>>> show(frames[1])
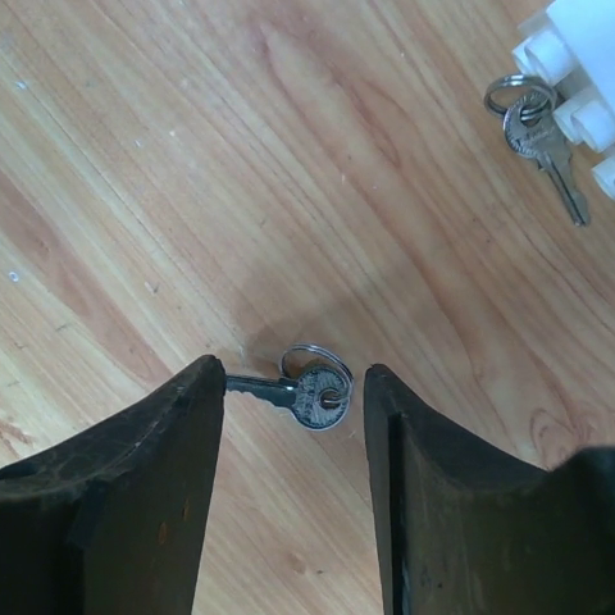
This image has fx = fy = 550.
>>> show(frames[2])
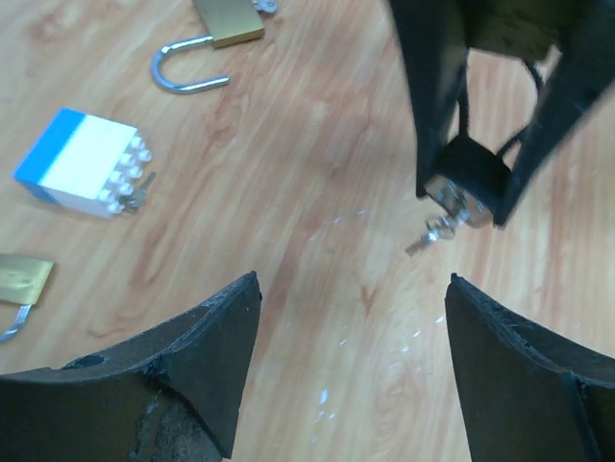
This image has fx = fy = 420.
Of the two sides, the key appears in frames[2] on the left.
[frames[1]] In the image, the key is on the right.
